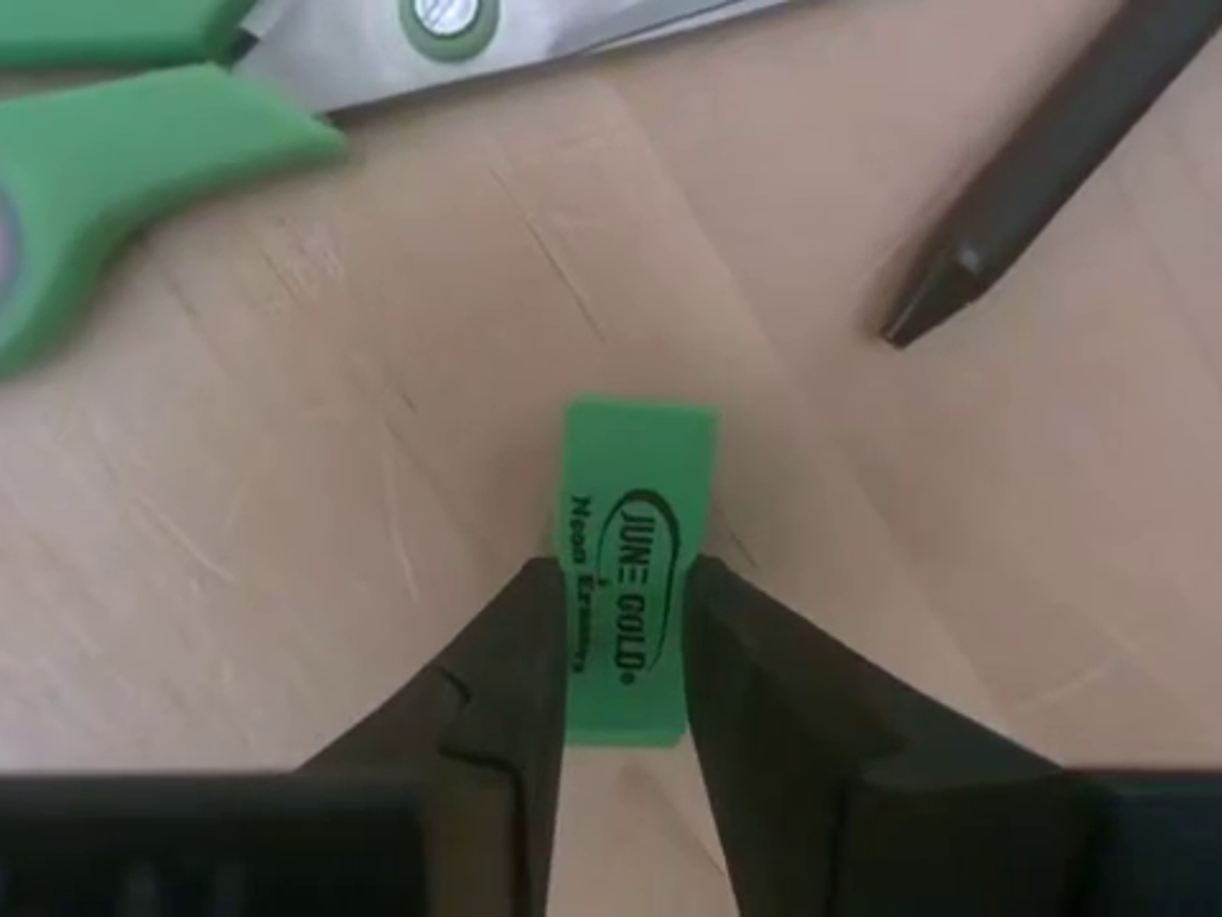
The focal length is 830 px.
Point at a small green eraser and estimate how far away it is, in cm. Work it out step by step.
Position in the image: (635, 571)
Edge pixels: (607, 746), (643, 404)
Size in the image = √((643 - 607)² + (746 - 404)²) = 344 px
Actual size ≈ 4.4 cm
Distance from the camera = focal length × actual size / size in the image = 830 × 4.4 / 344 = 10.6 cm
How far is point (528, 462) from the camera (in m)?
0.108
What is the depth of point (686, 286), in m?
0.103
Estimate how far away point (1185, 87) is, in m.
0.098
